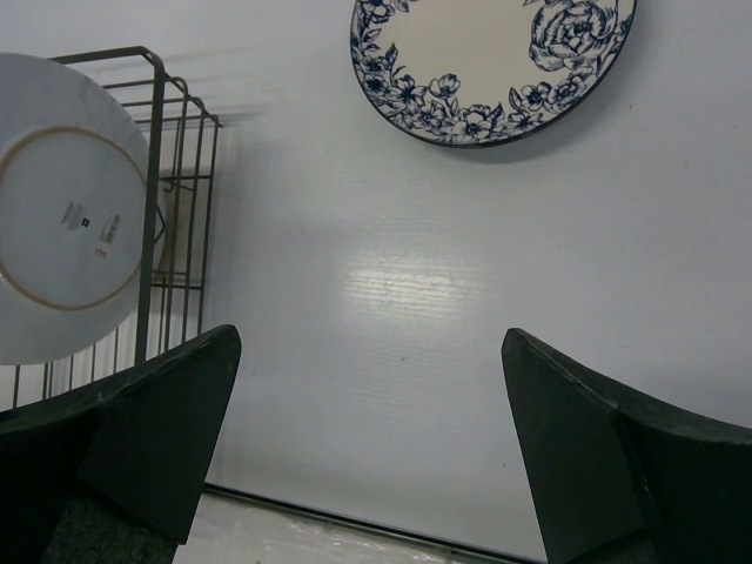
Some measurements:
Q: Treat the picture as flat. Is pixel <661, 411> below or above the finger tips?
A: In the picture, pixel <661, 411> is below the finger tips.
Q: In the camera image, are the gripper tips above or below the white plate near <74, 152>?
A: In the camera image, the gripper tips are below the white plate near <74, 152>.
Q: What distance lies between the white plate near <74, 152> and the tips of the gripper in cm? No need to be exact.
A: Distance from the fingertips to the white plate near <74, 152>: 28 cm.
